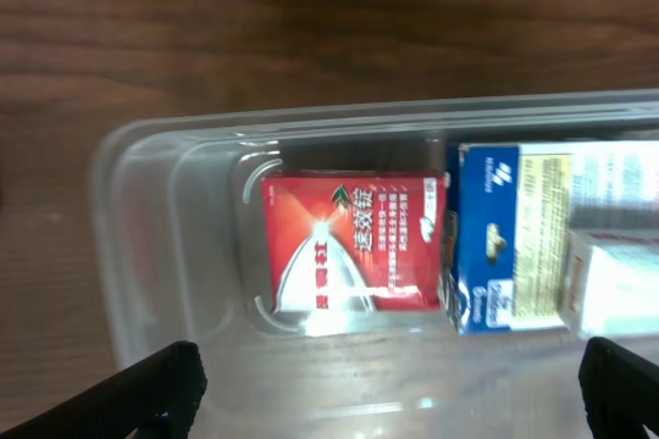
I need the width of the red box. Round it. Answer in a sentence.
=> I'd put it at 8 centimeters.
